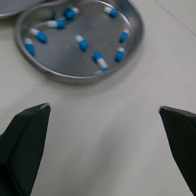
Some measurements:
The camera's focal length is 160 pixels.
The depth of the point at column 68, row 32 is 208 millimetres.
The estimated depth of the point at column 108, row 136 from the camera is 167 millimetres.
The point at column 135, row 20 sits 237 millimetres from the camera.
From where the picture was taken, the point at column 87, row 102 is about 176 millimetres away.
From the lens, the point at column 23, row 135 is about 62 millimetres away.
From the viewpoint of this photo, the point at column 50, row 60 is 181 millimetres away.
